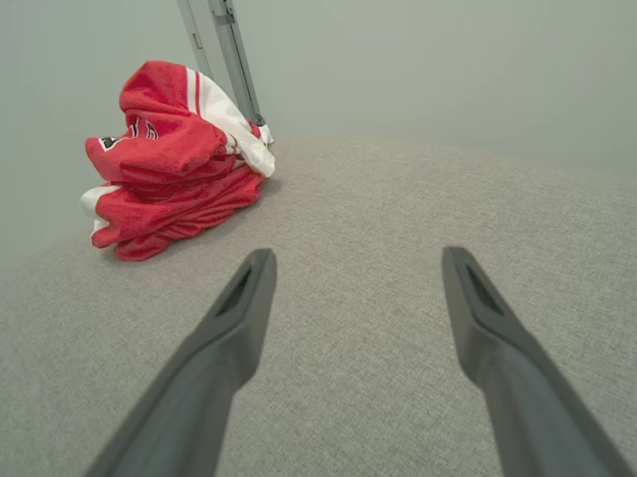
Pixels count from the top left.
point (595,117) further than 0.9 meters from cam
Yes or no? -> no
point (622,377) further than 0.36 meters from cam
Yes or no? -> no
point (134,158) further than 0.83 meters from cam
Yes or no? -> no
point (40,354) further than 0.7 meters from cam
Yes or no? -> no
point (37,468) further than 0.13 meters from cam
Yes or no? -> yes
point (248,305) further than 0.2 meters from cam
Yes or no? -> no
